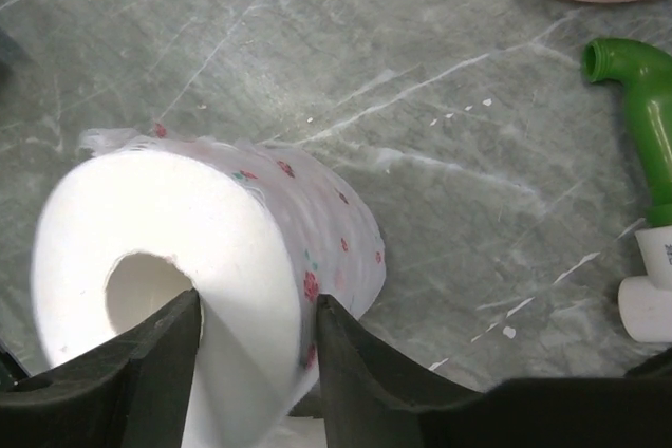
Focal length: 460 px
the plain white paper roll seen at (220, 219) left-right offset from the fingertips (centimeters): left 1.0
the plain white paper roll seen at (220, 219) offset from the gripper tips along pointing direction (centimeters): 1.0
